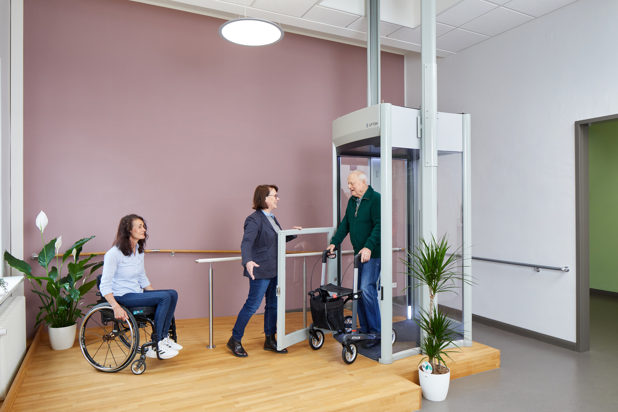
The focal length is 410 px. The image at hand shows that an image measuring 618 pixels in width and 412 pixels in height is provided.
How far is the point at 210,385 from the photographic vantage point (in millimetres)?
2775

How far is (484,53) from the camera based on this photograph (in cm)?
484

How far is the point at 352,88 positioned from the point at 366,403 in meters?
3.99

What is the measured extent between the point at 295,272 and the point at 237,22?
82.6 inches

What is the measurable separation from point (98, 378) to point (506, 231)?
4159 millimetres

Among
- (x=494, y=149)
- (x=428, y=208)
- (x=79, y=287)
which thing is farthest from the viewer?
(x=494, y=149)

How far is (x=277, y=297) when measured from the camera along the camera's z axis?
338cm

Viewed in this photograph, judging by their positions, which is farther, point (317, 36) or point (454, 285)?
point (317, 36)

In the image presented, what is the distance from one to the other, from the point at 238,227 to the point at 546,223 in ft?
10.7

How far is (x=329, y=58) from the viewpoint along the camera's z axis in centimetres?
525

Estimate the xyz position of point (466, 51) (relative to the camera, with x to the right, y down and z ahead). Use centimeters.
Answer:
(196, -192, 509)

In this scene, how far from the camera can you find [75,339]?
379 centimetres

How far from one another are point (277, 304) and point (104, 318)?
4.22 ft

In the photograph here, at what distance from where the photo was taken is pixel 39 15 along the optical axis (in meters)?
3.90

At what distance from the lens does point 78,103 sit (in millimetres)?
4055

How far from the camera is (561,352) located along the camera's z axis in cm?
387

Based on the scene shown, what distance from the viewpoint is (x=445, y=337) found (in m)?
3.07

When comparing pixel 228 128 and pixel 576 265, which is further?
pixel 228 128

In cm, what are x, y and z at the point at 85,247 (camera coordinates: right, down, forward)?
(-225, 42, 411)

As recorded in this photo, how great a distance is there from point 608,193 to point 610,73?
324cm

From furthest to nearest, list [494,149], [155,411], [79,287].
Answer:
[494,149]
[79,287]
[155,411]

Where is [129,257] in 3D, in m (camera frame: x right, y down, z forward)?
(-1.35, 0.39, 3.07)
